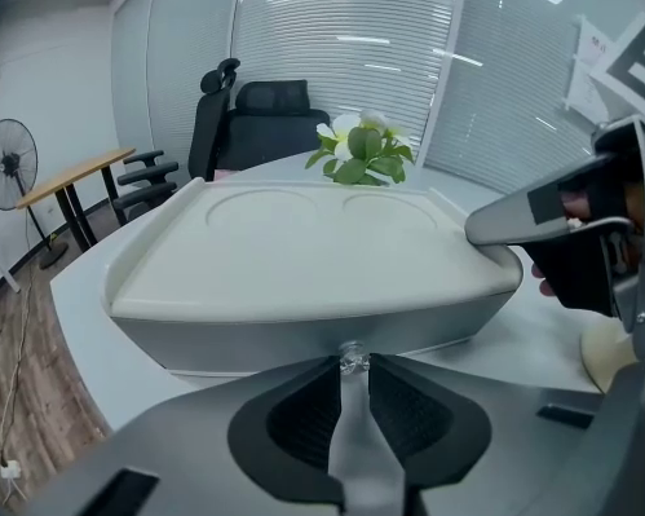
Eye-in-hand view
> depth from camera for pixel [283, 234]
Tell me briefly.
The estimated depth of pixel [283, 234] from the camera is 4.6 inches.
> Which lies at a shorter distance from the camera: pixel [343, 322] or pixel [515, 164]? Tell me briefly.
The nearer to the camera, of pixel [343, 322] and pixel [515, 164], is pixel [343, 322].
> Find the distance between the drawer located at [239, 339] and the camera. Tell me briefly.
The drawer located at [239, 339] appears at a camera distance of 3.4 inches.
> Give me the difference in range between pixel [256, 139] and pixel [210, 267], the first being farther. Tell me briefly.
Measured from the camera, pixel [256, 139] sits behind pixel [210, 267] by 27.4 inches.
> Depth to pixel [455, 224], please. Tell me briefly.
The depth of pixel [455, 224] is 5.8 inches.
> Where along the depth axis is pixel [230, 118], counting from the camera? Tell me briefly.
In camera coordinates, pixel [230, 118] has a depth of 30.9 inches.
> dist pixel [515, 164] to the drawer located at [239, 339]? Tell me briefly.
The Euclidean distance from pixel [515, 164] to the drawer located at [239, 339] measures 41.4 inches.
